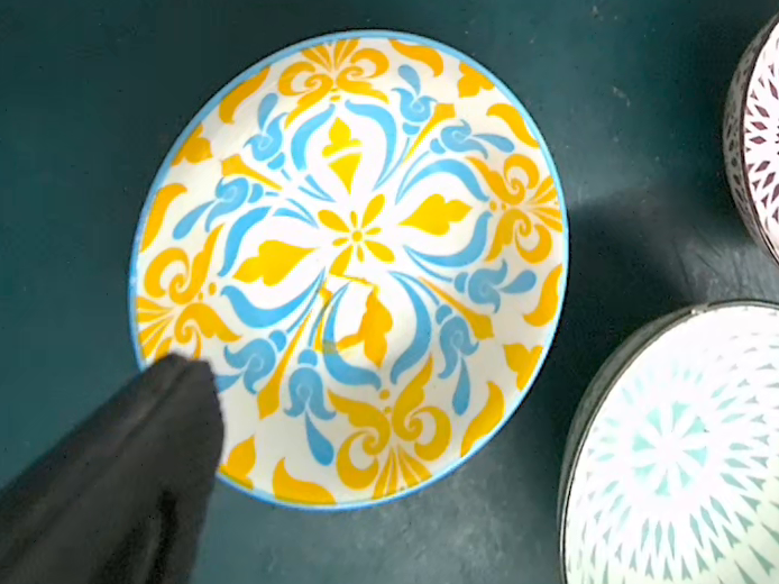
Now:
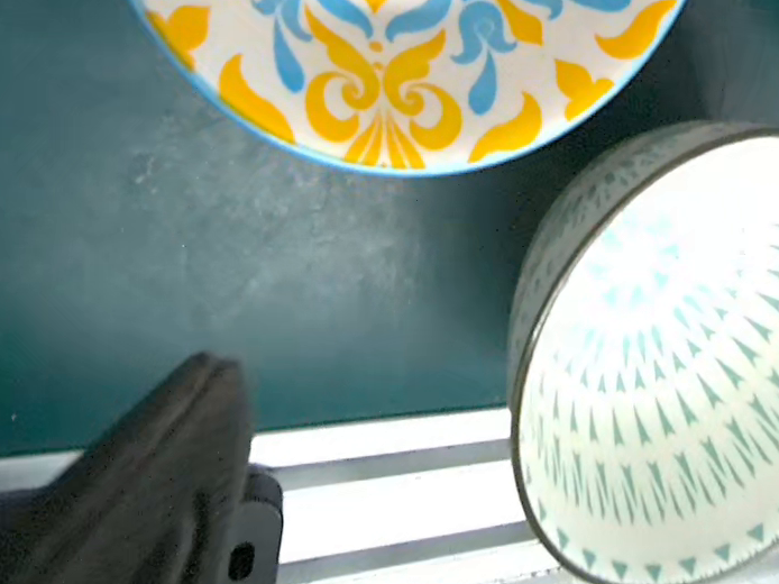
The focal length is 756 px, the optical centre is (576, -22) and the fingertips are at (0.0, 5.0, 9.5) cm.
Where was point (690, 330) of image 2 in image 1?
[743, 487]
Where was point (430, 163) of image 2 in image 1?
[434, 470]
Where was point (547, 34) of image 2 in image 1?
[495, 326]
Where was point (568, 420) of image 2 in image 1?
out of view
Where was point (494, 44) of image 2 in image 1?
[464, 350]
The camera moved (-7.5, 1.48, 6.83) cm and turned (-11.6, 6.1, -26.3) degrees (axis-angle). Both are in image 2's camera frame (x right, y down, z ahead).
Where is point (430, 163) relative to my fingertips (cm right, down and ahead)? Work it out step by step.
Match in image 1: (434, 470)
Lens distortion: small
Corrected for the turn = (434, 470) rotated by (11.6, -6.1, 26.3) degrees = (207, 173)
Parallax in x = 207 - 430 = -223 px
Pixels from centre = 207 - 576 = -369 px
Depth = (focal length * move right - pixels from centre * move ahead) / parallax = (756 * (-7.5) - (-369) * 6.83) / (-223) = (-5670 - (-2520.27)) / (-223) = -3149.73 / (-223) = 14.1 cm
Right of the camera: about -2.7 cm
Down from the camera: about 3.2 cm
From the fingertips = (right, down, depth) - fingertips = (-2.7, 3.2, 14.1) - (0.0, 5.0, 9.5) = (-2.7, -1.8, 4.6) cm
Is that point where the fingertips would close? no
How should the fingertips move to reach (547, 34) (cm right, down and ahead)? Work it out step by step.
Match in image 1: (495, 326)
Lens distortion: small
Corrected for the turn = (495, 326) rotated by (11.6, -6.1, 26.3) degrees = (314, 80)
Parallax in x = 314 - 547 = -233 px
Pixels from centre = 314 - 576 = -262 px
Depth = (focal length * move right - pixels from centre * move ahead) / parallax = (756 * (-7.5) - (-262) * 6.83) / (-233) = (-5670 - (-1789.46)) / (-233) = -3880.54 / (-233) = 16.7 cm
Right of the camera = (x - centre x) * depth / focal length = (547 - 576) * 16.7 / 756 = -0.6 cm
Down from the camera = (y - centre y) * depth / focal length = (34 - (-22)) * 16.7 / 756 = 1.2 cm
From the fingertips = (right, down, depth) - fingertips = (-0.6, 1.2, 16.7) - (0.0, 5.0, 9.5) = (-0.6, -3.8, 7.2) cm
Is that point where the fingertips would close? no
